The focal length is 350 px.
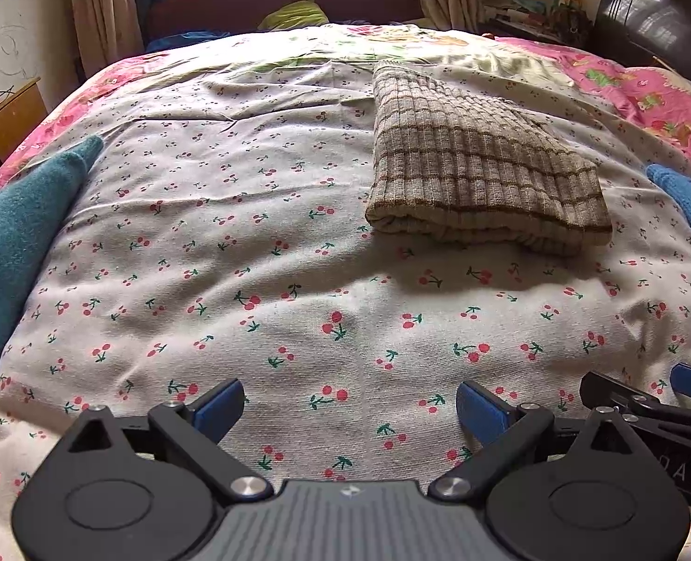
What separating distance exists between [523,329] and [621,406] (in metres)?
0.073

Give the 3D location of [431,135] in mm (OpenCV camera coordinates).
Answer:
(67, -114, 249)

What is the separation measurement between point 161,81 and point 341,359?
662 mm

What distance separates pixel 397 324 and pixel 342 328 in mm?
31

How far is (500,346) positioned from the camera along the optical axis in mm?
163

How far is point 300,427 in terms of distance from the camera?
0.492 ft

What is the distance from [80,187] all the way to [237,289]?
0.957ft

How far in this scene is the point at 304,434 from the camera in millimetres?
147

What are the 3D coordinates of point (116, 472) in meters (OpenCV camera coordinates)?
(-0.047, 0.038, 0.051)

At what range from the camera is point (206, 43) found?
3.002 ft

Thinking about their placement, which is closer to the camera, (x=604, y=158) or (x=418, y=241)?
(x=418, y=241)

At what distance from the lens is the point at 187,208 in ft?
0.912

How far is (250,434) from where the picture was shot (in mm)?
147

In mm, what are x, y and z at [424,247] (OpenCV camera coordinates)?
(56, -24, 243)

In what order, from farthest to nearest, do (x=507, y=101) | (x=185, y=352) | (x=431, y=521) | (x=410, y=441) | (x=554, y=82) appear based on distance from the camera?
(x=554, y=82)
(x=507, y=101)
(x=185, y=352)
(x=410, y=441)
(x=431, y=521)

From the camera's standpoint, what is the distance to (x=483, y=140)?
245mm

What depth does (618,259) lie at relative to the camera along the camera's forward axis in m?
0.234

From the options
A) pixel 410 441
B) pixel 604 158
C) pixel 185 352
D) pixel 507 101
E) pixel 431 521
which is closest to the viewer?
pixel 431 521

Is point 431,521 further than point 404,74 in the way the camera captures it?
No

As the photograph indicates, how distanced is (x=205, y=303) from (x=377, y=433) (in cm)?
13.9

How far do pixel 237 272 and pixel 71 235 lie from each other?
198mm

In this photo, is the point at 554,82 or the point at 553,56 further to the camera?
the point at 553,56

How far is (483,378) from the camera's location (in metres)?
0.155
